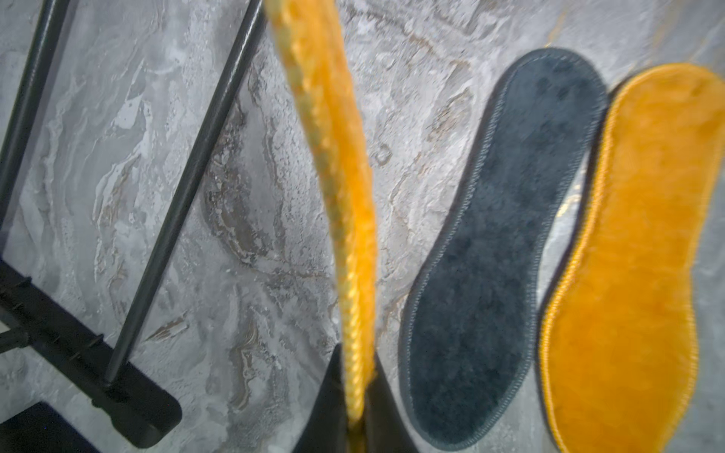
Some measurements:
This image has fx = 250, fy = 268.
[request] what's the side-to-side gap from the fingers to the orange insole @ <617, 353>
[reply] Right by 161 mm.
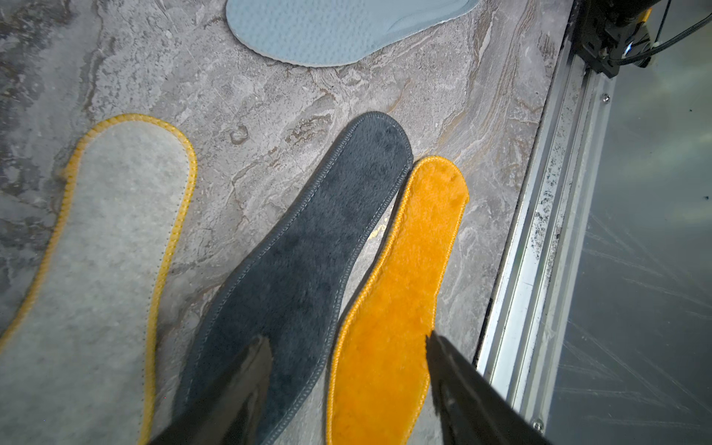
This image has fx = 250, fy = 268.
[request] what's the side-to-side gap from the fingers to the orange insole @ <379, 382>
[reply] Right by 21 mm.
